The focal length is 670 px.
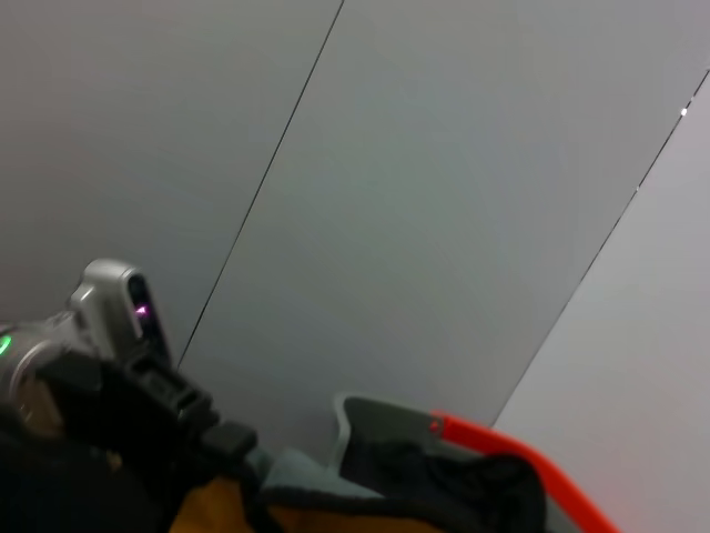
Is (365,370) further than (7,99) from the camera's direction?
Yes

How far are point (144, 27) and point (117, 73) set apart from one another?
0.162 ft

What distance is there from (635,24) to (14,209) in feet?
2.136

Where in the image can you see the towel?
(301, 489)

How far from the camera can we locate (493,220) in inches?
29.92

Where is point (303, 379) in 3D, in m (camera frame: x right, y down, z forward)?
(-0.069, 0.129, 0.779)

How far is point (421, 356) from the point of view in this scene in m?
0.805

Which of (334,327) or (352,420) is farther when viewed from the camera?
(334,327)

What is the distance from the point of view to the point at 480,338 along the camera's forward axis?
2.672ft

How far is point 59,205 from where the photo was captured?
25.63 inches

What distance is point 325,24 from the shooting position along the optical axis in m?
0.645

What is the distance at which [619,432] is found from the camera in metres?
0.677

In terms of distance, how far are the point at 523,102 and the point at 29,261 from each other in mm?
527

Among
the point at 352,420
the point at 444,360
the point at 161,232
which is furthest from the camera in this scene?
the point at 444,360

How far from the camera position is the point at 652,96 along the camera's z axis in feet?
2.450

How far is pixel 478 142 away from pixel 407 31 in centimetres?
13.9

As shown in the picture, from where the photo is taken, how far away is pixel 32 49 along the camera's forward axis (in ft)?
1.963

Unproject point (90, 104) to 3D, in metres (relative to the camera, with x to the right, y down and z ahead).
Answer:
(-0.251, -0.150, 0.625)
